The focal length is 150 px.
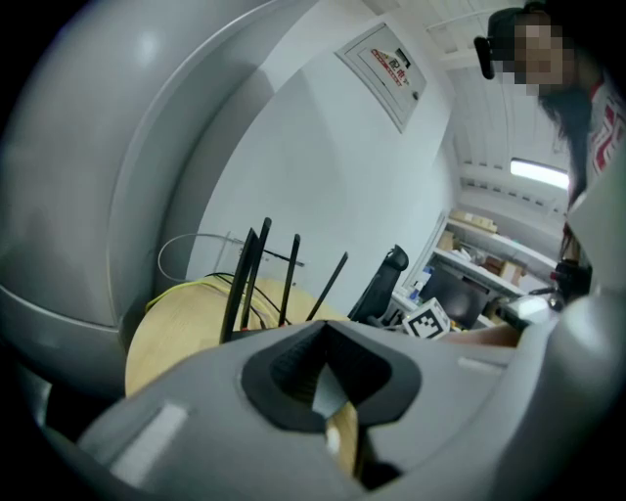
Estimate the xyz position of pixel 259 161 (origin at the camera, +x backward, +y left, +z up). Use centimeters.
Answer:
(-38.5, 16.9, 25.9)

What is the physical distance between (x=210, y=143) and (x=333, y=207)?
521mm

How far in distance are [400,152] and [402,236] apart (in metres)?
0.808

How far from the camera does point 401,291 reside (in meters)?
1.444

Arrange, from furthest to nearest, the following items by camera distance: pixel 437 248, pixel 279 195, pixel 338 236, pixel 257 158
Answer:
pixel 437 248 > pixel 338 236 > pixel 279 195 > pixel 257 158

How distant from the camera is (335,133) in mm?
438

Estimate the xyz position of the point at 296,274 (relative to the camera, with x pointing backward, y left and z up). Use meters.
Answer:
(-0.571, 0.078, -0.101)

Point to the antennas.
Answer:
(241,278)

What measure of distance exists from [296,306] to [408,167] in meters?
0.848

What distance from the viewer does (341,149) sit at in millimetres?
473

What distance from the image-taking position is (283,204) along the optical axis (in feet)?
1.540

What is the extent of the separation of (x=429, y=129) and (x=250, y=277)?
3.883ft

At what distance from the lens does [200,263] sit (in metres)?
0.410

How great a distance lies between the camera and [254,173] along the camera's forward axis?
393 millimetres

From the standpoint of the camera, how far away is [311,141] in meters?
0.420

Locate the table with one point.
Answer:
(177, 328)

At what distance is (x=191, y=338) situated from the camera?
0.557ft

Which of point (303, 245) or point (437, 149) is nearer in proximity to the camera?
point (303, 245)

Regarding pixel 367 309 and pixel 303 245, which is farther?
pixel 367 309
